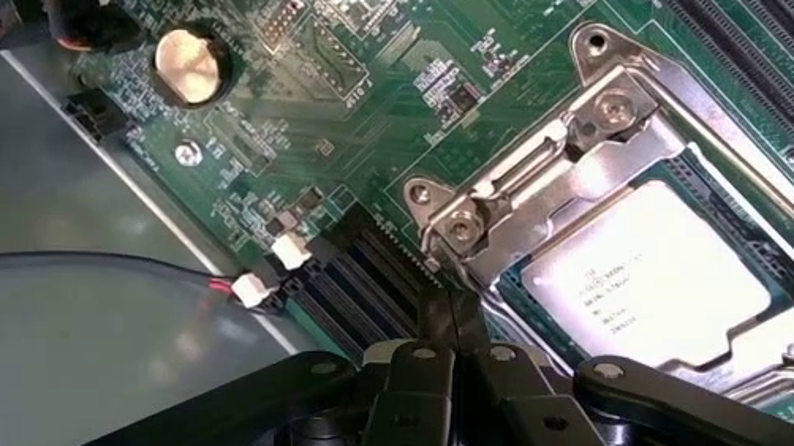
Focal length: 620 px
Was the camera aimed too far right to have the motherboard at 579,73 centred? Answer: No.
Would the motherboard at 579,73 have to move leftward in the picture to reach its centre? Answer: Yes.
